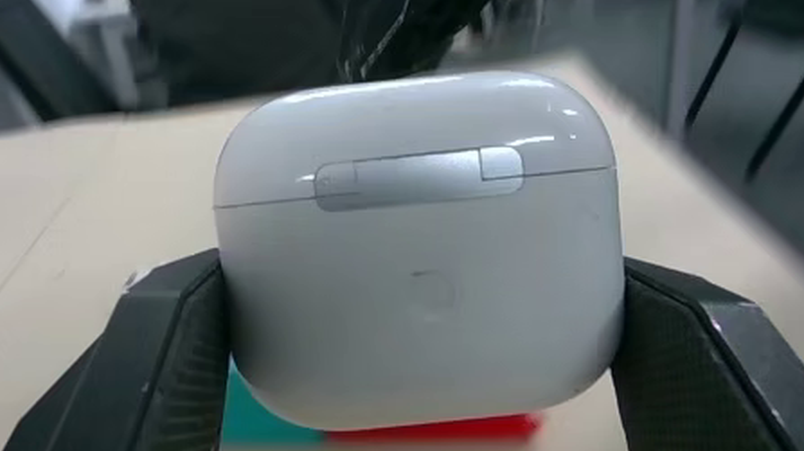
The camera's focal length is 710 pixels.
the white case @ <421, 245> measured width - 5.1 centimeters.
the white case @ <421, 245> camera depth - 9.0 centimeters.
